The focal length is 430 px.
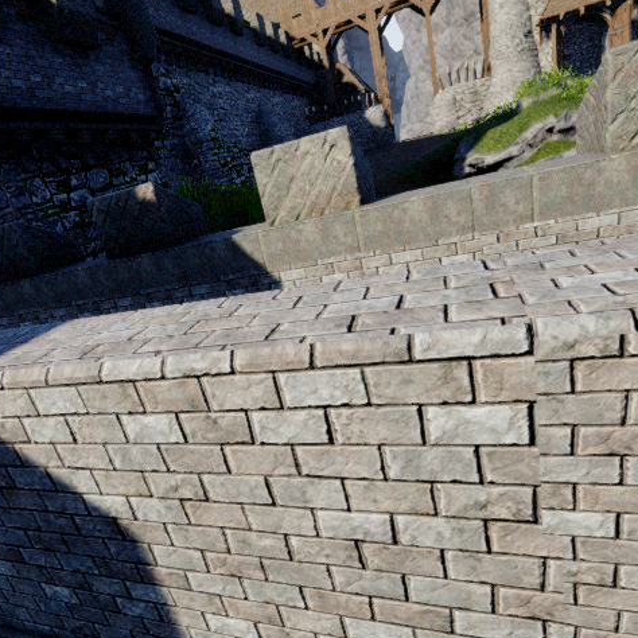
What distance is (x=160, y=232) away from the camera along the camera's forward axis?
6.54 meters

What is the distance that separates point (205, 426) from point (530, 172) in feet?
15.0

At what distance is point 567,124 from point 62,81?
65.0 ft

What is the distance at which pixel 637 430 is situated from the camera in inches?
60.5

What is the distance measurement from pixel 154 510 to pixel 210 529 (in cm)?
36

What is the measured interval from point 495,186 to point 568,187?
700 mm

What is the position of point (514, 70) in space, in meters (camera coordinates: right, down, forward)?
(12.71, -16.34, 30.30)

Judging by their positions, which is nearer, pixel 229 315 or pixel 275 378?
pixel 275 378

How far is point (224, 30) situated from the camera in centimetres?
2552

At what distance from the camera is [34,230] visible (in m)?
7.51

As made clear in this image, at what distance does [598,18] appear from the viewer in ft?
96.7

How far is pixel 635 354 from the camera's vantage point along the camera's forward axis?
57.0 inches

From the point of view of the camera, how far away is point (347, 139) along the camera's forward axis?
5432 mm

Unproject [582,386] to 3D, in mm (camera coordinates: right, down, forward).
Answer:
(873, 231, 1527)

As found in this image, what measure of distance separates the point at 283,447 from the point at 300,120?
42086 mm

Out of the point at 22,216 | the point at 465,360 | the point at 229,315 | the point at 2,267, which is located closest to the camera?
the point at 465,360

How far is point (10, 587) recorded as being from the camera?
3.27 m

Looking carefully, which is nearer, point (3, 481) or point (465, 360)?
point (465, 360)

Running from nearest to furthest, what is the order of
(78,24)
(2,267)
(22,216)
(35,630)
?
1. (35,630)
2. (2,267)
3. (22,216)
4. (78,24)

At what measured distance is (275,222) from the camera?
604 centimetres

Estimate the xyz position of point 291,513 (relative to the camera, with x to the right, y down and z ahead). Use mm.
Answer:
(-146, 968, 2104)

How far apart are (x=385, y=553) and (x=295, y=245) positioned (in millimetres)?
4352

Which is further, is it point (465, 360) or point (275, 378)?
point (275, 378)
